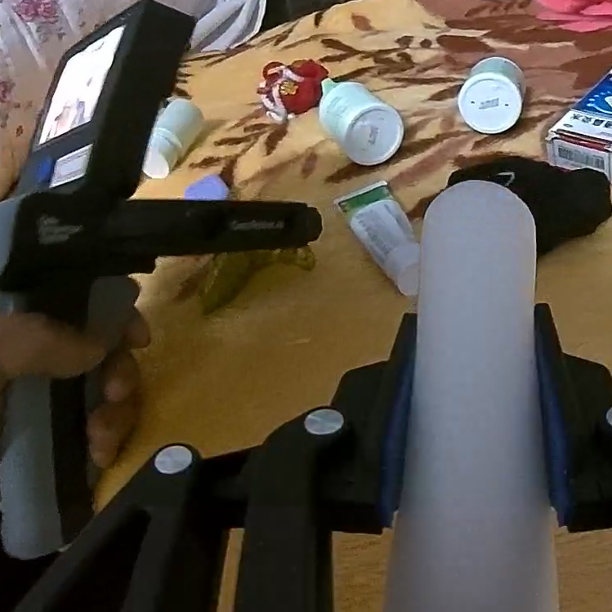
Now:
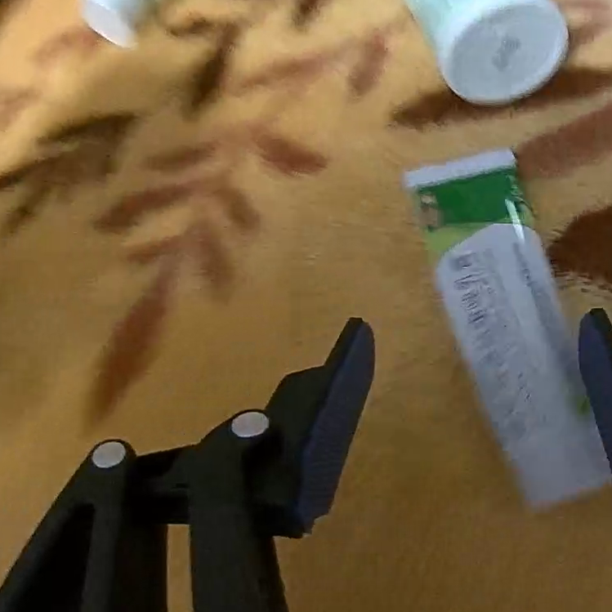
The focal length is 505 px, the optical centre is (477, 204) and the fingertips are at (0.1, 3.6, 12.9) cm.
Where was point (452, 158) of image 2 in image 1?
[355, 190]
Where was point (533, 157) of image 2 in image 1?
[397, 181]
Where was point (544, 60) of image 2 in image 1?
[394, 136]
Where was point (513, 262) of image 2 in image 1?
[384, 210]
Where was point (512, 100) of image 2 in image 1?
[384, 160]
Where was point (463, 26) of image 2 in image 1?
[348, 125]
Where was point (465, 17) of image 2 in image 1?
[348, 120]
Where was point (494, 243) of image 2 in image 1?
[375, 207]
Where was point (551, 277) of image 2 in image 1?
[405, 215]
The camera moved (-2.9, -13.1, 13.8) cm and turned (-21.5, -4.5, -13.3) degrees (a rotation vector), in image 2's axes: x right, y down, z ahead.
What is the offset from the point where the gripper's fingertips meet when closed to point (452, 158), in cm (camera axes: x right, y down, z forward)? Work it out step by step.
Match in image 1: (355, 190)
Lens distortion: small
With the camera's turn undone = (355, 190) rotated by (21.5, 4.5, 13.3) degrees = (417, -34)
Parallax in y = -34 - 158 = -192 px
Pixels from centre = -34 - 204 = -238 px
Depth = (focal length * move down - pixels from centre * move ahead) / parallax = (505 * (-13.1) - (-238) * 13.8) / (-192) = (-6615.5 - (-3284.4)) / (-192) = -3331.1 / (-192) = 17.3 cm
Right of the camera = (x - centre x) * depth / focal length = (452 - 477) * 17.3 / 505 = -0.9 cm
Down from the camera = (y - centre y) * depth / focal length = (158 - 204) * 17.3 / 505 = -1.6 cm
Offset = (right, down, depth) - fingertips = (-0.9, -1.6, 17.3) - (0.1, 3.6, 12.9) = (-1.0, -5.2, 4.4) cm
Would closing now pinch that exact spot? no
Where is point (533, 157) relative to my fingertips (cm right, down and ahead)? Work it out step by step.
Match in image 1: (397, 181)
Lens distortion: small
With the camera's turn undone = (397, 181) rotated by (21.5, 4.5, 13.3) degrees = (463, -35)
Parallax in y = -35 - 157 = -192 px
Pixels from centre = -35 - 204 = -239 px
Depth = (focal length * move down - pixels from centre * move ahead) / parallax = (505 * (-13.1) - (-239) * 13.8) / (-192) = (-6615.5 - (-3298.2)) / (-192) = -3317.3 / (-192) = 17.3 cm
Right of the camera = (x - centre x) * depth / focal length = (533 - 477) * 17.3 / 505 = 1.9 cm
Down from the camera = (y - centre y) * depth / focal length = (157 - 204) * 17.3 / 505 = -1.6 cm
Offset = (right, down, depth) - fingertips = (1.9, -1.6, 17.3) - (0.1, 3.6, 12.9) = (1.8, -5.2, 4.4) cm
Would closing now pinch that exact spot? no
